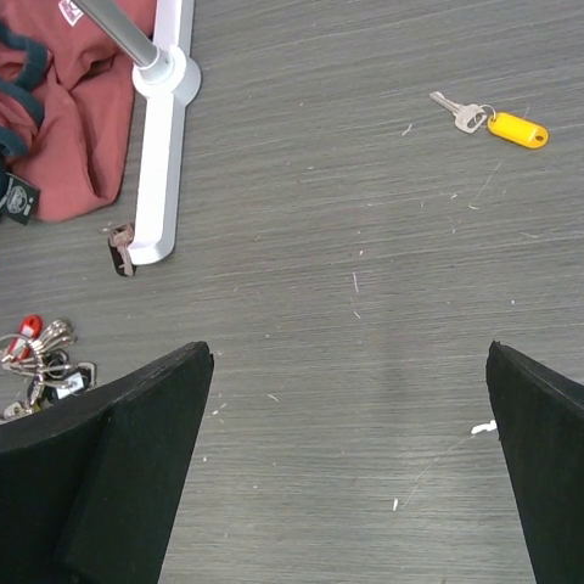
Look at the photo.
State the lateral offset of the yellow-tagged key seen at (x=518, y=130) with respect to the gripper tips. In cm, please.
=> 13.2 cm to the right
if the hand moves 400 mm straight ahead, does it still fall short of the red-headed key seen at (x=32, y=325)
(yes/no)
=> no
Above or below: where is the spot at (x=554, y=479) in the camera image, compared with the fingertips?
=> below
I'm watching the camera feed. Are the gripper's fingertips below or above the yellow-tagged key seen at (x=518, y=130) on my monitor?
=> below
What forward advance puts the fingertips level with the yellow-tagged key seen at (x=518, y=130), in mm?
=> 258 mm
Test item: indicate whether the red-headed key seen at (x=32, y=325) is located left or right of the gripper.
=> left
